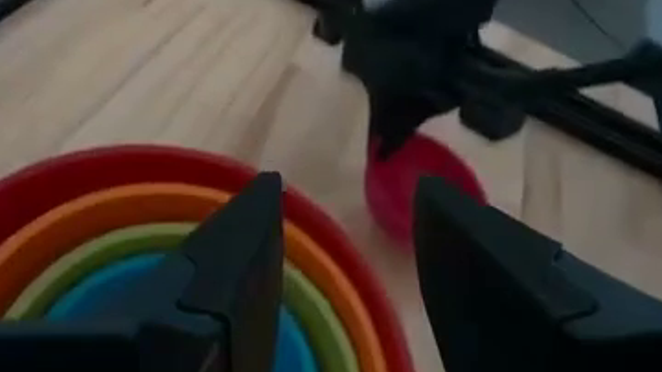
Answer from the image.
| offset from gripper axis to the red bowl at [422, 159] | Right 9.2 centimeters; down 17.4 centimeters |
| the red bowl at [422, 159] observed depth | 53.0 centimeters |
